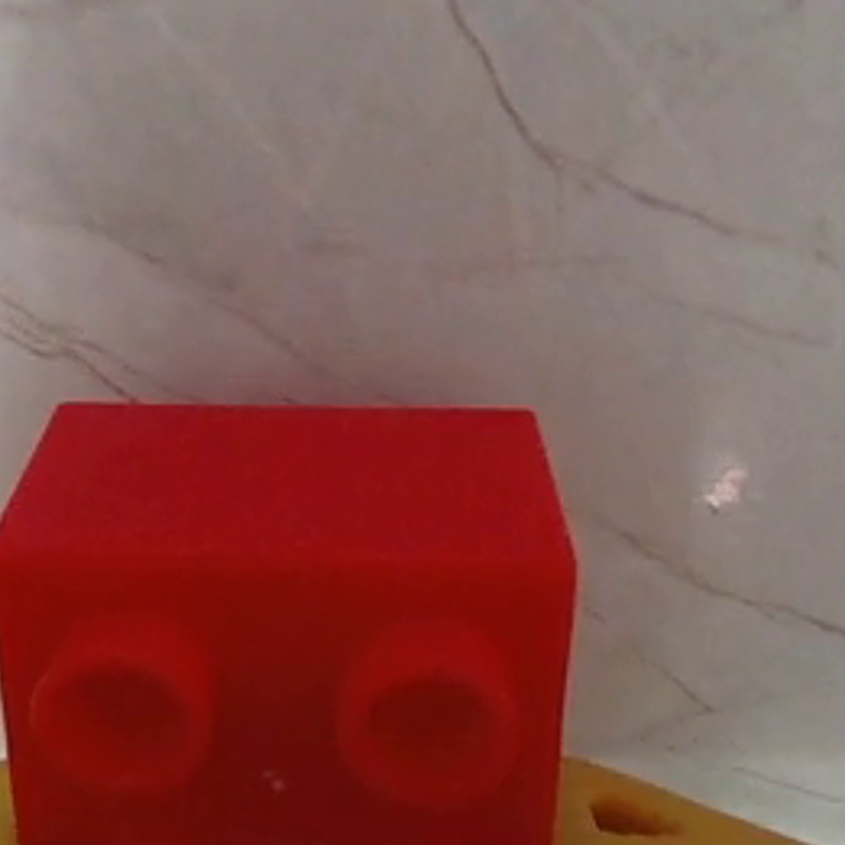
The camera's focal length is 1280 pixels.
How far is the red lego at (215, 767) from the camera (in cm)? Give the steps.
Real size ≈ 3.1 cm
Edges: (11, 767), (558, 767)
Size in pixels = 558 - 11 = 547 px
Depth = focal length × real size / size in pixels = 1280 × 3.1 / 547 = 7.3 cm
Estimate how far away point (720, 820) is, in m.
0.079
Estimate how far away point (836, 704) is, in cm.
10.0
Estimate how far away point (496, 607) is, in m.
0.068
